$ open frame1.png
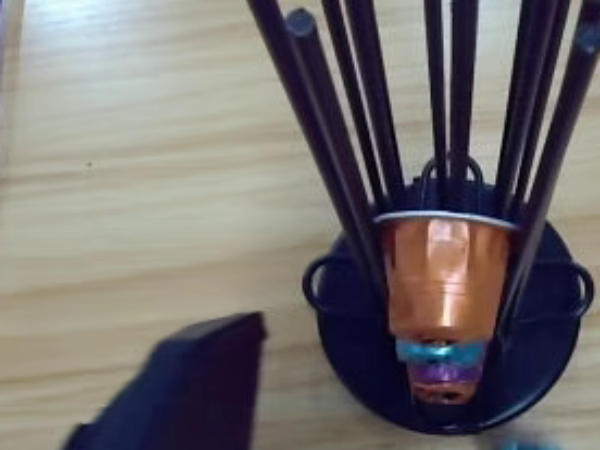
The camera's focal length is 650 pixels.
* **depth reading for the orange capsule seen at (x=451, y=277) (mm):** 136
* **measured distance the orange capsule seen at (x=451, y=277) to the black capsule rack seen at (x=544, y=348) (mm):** 132
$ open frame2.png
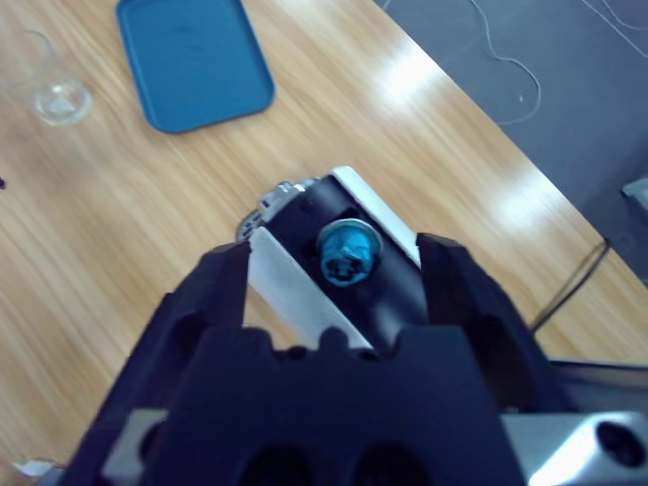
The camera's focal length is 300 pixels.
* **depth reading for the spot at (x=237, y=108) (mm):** 403
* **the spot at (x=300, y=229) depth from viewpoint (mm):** 161
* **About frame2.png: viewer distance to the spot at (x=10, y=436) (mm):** 299
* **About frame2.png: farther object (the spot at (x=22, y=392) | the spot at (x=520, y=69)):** spot at (x=520, y=69)
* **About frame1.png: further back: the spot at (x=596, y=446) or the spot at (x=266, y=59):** spot at (x=266, y=59)
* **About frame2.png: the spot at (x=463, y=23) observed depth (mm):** 1498
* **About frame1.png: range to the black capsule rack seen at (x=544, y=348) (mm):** 245
